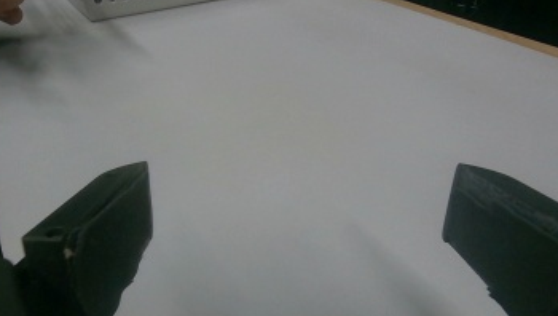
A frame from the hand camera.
Tell me the distance from the viewpoint to the spot at pixel (479, 75). Reply in plain English.
=> Somewhere near 13.2 in.
How far is the spot at pixel (479, 75) from the spot at pixel (471, 0)? Reply in plain English.
=> Estimated: 63.7 in.
For the log: distance between the spot at pixel (455, 37) and the spot at pixel (453, 71)? Reply in plain English.
=> Just about 3.6 in.
Camera distance of the spot at pixel (455, 37)? Reply in plain English.
=> That's 16.0 in.
Work out how far the spot at pixel (392, 264) is from the camera's viewpoint. Reply in plain English.
=> Somewhere near 6.8 in.
For this image, determine the depth of the spot at pixel (338, 214). Reply in plain English.
=> That's 7.6 in.
In terms of depth, which comes first from the camera: the spot at pixel (471, 0) or the spot at pixel (453, 71)? Reply in plain English.
=> The spot at pixel (453, 71), I think.
